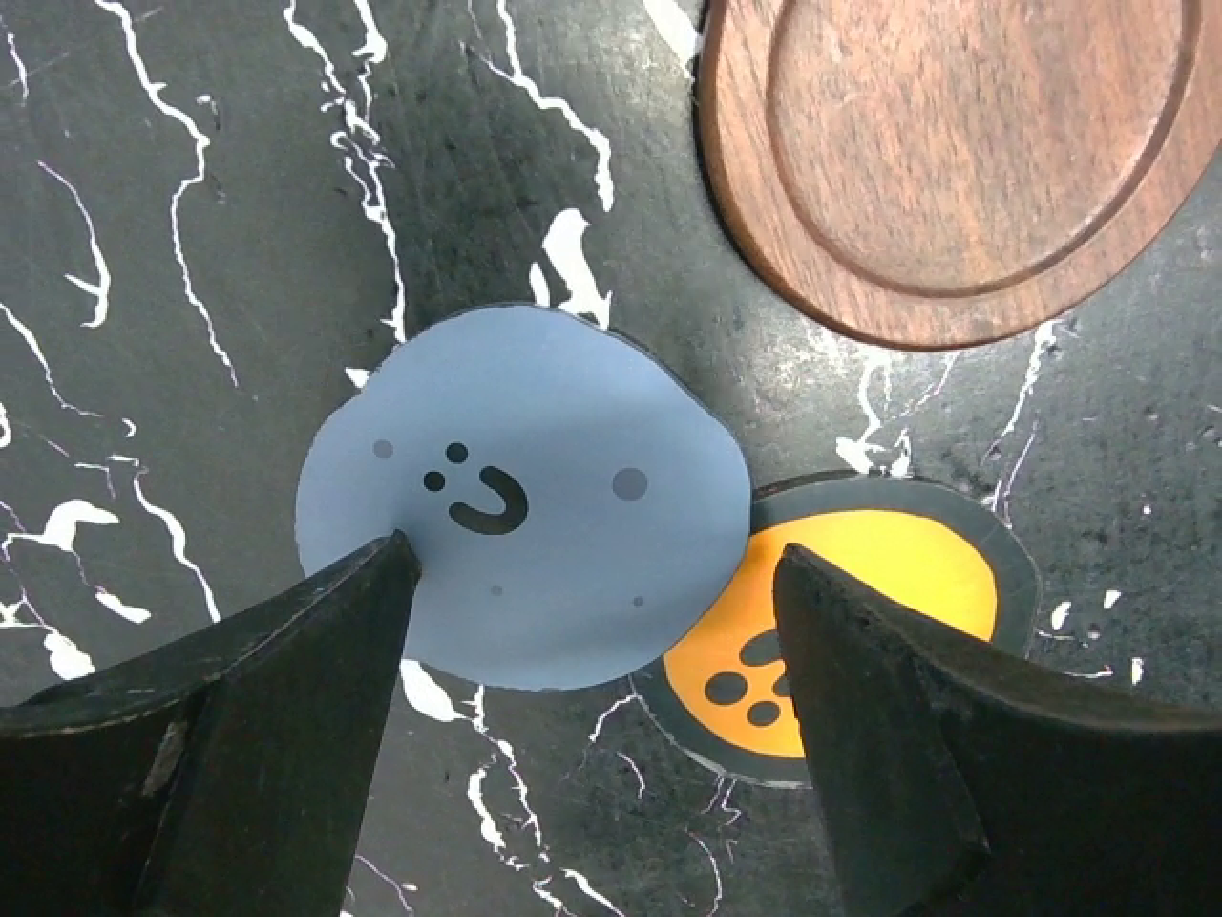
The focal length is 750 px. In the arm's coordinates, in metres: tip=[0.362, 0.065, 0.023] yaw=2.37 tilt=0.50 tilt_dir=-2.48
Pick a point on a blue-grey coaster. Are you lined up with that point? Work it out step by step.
Blue-grey coaster: at (566, 495)
Where the gripper would land: (587, 558)
Error right in the image ≈ -0.004 m
Error up in the image ≈ 0.014 m
Image right, in the arm's axes = (cos(yaw), sin(yaw)) = (cos(2.37), sin(2.37)) = (-0.717, 0.697)
Image up, in the arm's axes = (-sin(yaw), cos(yaw)) = (-0.697, -0.717)
Move = error right × image right + error up × image up = -0.004 × (-0.717, 0.697) + 0.014 × (-0.697, -0.717) = (-0.007, -0.013) m
New position = tip + move = (0.362, 0.065) + (-0.007, -0.013) = (0.355, 0.052) m
Distance to move = √((-0.007)² + (-0.013)²) = 0.015 m
Lined up (within 0.02 m)? 0.015 < 0.02, so yes
